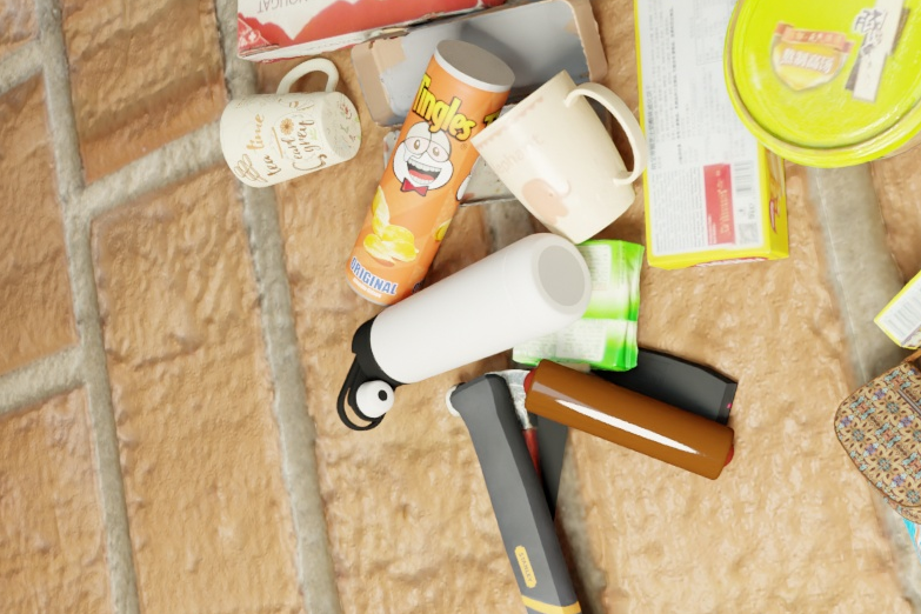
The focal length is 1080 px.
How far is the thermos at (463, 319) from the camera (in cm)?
80.4
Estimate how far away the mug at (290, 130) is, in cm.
94.7
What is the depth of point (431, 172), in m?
0.81
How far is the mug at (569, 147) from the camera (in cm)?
75.5
